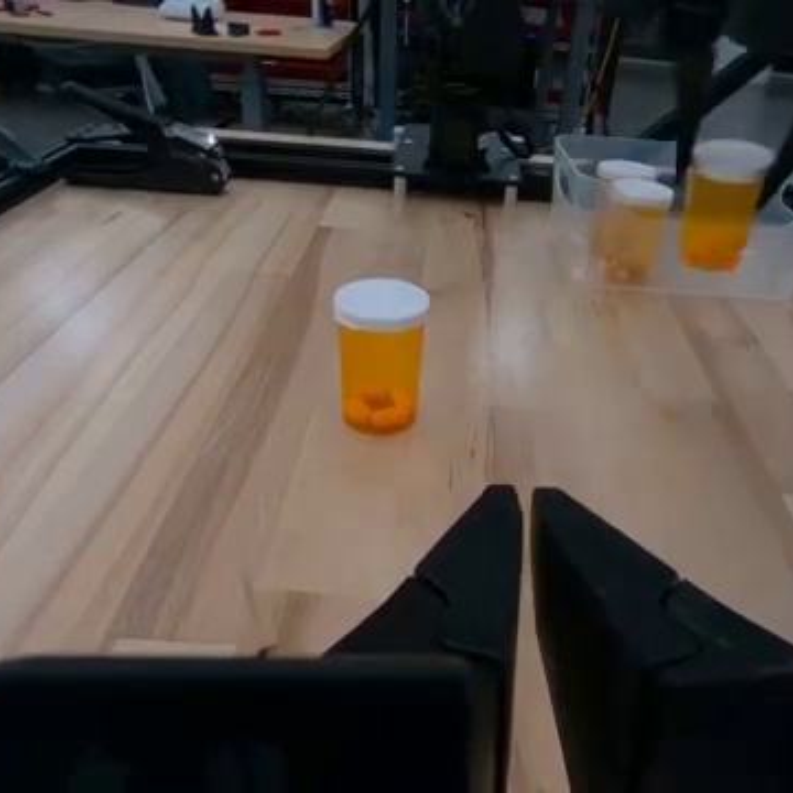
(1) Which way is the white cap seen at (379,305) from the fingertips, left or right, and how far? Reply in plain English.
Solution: Best guess: 0.054 meters to the left.
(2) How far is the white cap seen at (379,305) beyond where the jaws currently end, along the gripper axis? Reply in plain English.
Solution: About 0.239 meters, forward only.
